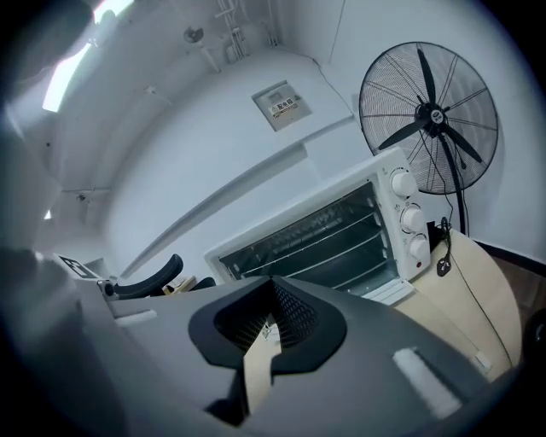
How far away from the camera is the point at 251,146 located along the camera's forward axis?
118.8 centimetres

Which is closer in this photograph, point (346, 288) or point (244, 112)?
point (346, 288)

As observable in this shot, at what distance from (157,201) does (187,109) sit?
50.58 inches

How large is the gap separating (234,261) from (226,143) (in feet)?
4.385

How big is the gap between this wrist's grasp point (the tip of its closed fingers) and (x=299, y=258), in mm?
156

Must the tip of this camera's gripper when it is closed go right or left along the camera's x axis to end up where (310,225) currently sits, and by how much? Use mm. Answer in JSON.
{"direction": "right", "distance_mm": 74}

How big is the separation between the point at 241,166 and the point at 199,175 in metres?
0.514

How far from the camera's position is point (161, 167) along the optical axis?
4.379 feet

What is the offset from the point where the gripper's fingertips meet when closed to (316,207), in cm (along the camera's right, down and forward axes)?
(7.3, -6.2, 8.5)

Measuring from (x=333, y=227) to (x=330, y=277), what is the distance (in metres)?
0.126

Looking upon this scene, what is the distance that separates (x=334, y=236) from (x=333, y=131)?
1.321m

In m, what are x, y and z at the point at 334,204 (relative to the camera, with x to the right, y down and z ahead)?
(0.105, -0.016, 0.210)

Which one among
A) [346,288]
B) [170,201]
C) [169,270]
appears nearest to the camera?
[346,288]

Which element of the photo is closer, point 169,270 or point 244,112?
point 169,270

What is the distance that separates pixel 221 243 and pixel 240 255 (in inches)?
1.82

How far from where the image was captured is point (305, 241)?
237 mm

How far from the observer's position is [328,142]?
44.30 inches

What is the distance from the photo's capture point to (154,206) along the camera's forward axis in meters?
1.406

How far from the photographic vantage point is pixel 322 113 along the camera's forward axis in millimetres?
1067

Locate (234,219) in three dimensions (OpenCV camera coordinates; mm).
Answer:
(-440, 65, 1397)

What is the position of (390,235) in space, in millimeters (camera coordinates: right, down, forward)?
(208, 39, 182)

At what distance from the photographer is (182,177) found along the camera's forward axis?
1309mm

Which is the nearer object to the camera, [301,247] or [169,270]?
[301,247]

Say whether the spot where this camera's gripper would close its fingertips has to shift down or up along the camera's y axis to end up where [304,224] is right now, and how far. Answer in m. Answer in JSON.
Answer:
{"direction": "up", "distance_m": 0.034}

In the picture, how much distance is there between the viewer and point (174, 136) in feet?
4.162

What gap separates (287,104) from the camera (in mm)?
1115

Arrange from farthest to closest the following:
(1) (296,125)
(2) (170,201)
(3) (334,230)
1. (2) (170,201)
2. (1) (296,125)
3. (3) (334,230)
